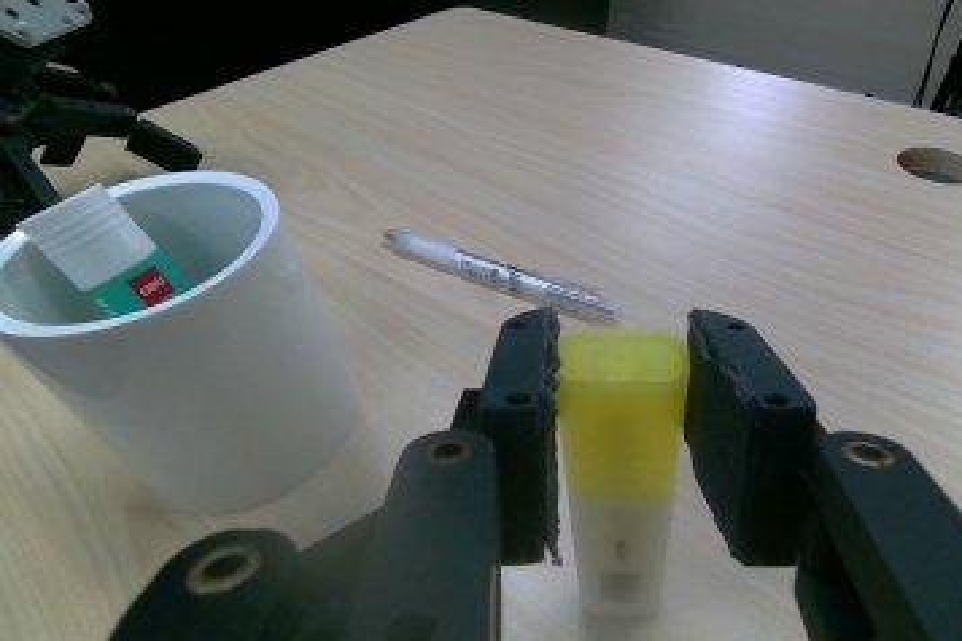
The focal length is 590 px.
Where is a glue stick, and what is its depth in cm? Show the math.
Pixel: (90, 235)
Edges: (74, 284), (133, 225)
Apparent size = sqrt((133 - 74)**2 + (284 - 225)**2) = 83 px
Real size ~ 2.5 cm
Distance from the camera = focal length * real size / apparent size = 590 * 2.5 / 83 = 17.8 cm
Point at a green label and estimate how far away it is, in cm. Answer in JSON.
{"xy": [152, 281], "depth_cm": 19.3}
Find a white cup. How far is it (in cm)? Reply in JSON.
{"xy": [203, 381], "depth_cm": 17.6}
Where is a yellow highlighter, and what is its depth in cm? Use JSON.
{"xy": [623, 370], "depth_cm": 9.4}
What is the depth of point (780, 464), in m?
0.074
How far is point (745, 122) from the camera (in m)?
0.442
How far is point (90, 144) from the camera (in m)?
0.449
